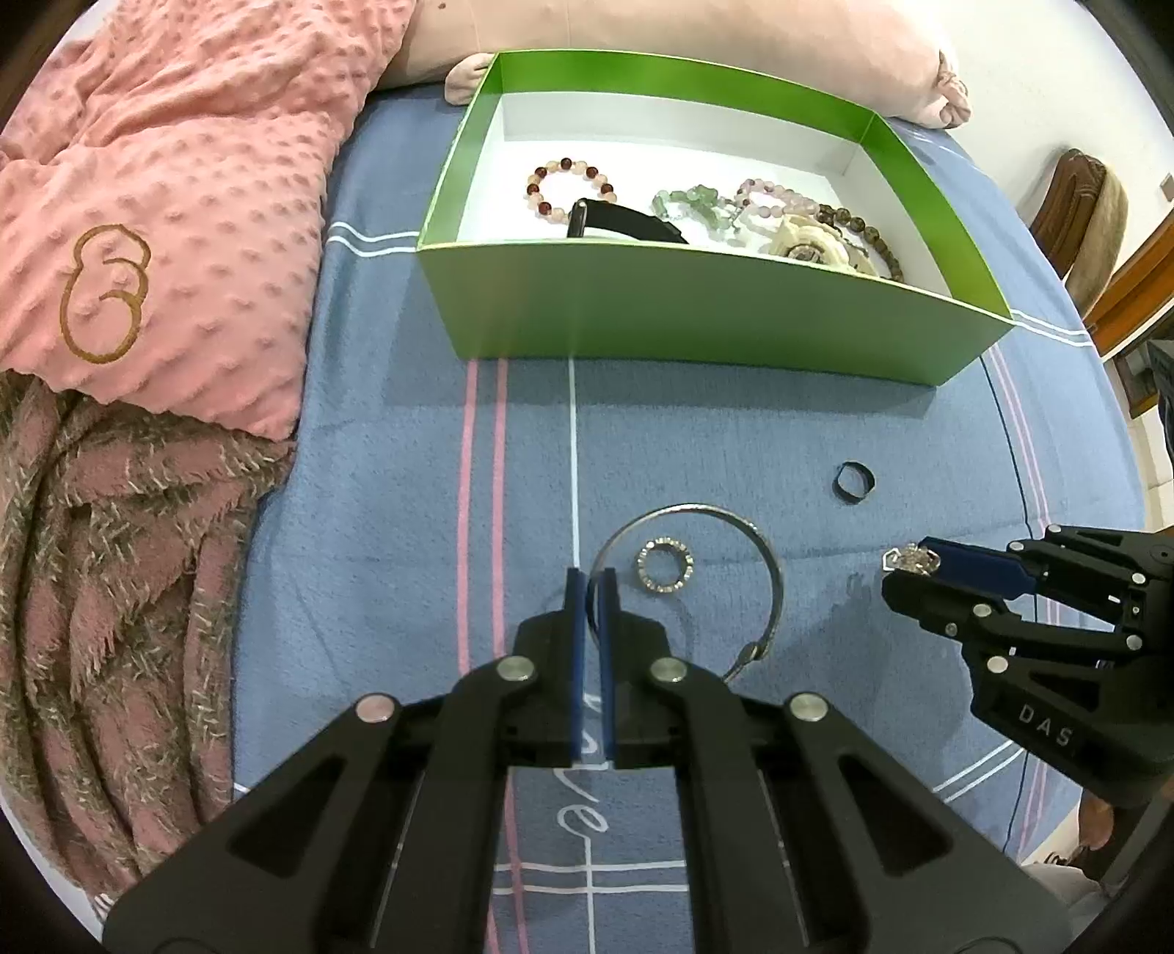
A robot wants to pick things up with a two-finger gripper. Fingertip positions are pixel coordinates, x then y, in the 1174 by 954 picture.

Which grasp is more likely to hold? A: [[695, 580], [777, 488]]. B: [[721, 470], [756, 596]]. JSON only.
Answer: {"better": "A", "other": "slips"}

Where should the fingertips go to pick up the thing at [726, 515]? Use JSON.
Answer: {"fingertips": [[715, 561], [757, 504]]}

